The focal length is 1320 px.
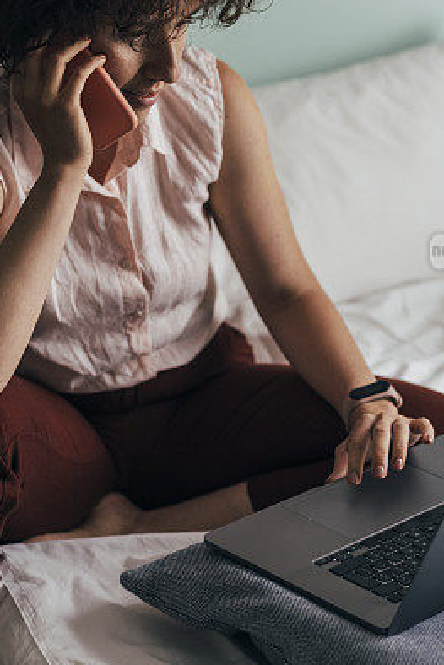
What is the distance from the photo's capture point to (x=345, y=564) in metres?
1.11

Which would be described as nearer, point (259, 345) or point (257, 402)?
point (257, 402)

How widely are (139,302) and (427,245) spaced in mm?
732

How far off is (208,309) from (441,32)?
921 millimetres

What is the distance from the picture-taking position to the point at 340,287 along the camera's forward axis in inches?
77.3

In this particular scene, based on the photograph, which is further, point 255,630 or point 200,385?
point 200,385

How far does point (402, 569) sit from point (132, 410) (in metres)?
0.45

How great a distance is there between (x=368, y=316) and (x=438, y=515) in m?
0.73

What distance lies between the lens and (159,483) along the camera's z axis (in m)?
1.44

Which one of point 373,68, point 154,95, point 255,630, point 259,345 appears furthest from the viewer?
point 373,68

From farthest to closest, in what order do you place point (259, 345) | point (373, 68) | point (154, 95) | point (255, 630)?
point (373, 68), point (259, 345), point (154, 95), point (255, 630)

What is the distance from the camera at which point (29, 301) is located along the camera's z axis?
1184mm

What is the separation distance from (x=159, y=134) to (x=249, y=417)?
322 mm

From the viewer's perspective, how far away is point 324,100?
2022 mm

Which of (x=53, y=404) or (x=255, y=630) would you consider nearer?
(x=255, y=630)

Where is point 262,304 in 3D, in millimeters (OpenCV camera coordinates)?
(46, -32, 1507)

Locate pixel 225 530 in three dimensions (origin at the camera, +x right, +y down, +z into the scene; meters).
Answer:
(0.00, 0.17, 1.16)

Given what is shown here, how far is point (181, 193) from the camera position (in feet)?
4.75

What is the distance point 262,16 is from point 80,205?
31.4 inches

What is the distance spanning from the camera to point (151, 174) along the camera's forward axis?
56.4 inches

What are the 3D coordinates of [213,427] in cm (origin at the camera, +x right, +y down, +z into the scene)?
(-1, 10, 144)

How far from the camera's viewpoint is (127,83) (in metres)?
1.27

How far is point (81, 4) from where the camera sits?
3.96ft
